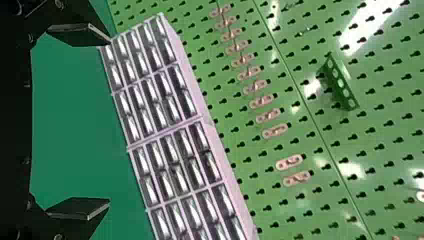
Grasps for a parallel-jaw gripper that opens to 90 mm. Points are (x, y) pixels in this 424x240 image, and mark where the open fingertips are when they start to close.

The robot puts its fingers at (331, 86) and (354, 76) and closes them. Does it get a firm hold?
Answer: Yes

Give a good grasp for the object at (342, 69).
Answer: [[328, 82], [358, 78]]

